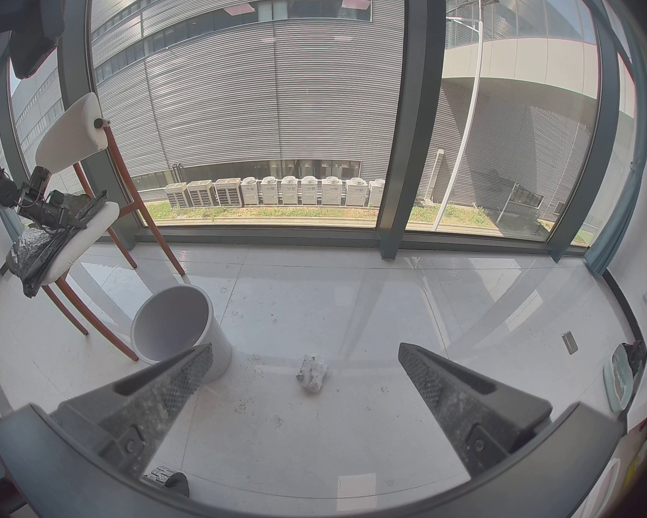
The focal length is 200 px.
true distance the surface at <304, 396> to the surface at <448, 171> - 1059 millimeters
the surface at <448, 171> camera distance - 801 millimeters
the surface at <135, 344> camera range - 315 millimeters
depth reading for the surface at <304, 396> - 502 millimeters
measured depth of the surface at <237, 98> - 587 millimeters
